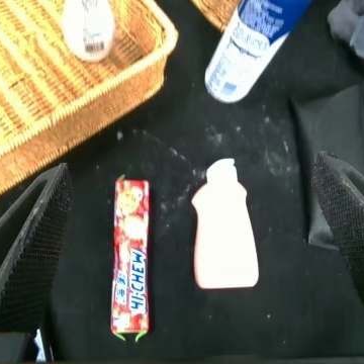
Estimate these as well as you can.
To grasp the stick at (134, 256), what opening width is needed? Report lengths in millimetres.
27 millimetres
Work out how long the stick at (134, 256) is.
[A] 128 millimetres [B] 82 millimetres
A
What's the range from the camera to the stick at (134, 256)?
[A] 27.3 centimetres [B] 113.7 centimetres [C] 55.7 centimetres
A
